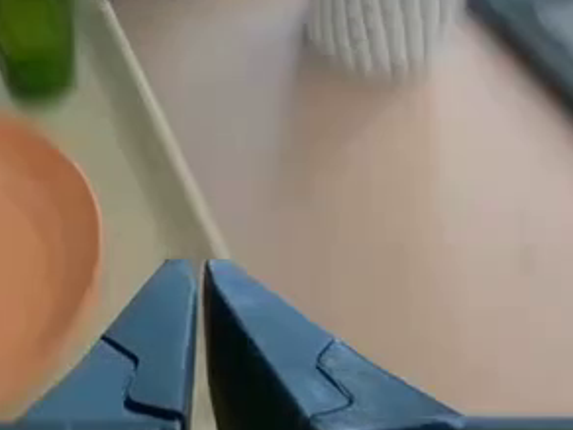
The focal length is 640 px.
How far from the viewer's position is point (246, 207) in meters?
0.52

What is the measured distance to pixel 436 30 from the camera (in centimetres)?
59.2

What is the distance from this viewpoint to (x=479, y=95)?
0.64 metres

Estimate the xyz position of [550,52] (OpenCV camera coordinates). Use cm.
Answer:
(24.9, -15.9, 67.5)

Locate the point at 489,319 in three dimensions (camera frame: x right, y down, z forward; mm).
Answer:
(143, 75, 507)

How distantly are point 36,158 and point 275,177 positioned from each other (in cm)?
19.6

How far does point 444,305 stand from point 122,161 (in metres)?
0.27

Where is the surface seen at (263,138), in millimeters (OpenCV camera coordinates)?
(-22, -67, 561)

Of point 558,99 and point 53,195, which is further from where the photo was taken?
point 558,99

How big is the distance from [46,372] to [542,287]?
0.37 metres

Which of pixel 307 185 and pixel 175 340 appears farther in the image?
pixel 307 185

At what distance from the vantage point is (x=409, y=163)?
1.880ft

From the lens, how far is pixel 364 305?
1.610 feet

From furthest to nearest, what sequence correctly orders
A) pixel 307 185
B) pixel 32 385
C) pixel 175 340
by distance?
pixel 307 185
pixel 32 385
pixel 175 340

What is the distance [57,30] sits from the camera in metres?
0.48

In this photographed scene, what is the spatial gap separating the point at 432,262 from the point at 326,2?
24.5 cm

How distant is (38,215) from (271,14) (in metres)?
0.33

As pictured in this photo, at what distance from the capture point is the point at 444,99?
62.6cm

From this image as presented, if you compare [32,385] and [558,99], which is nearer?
[32,385]

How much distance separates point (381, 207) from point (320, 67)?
0.16 metres

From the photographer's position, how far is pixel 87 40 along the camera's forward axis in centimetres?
59.0

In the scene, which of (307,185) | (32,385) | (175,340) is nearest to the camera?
(175,340)

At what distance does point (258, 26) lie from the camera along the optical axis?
641 mm
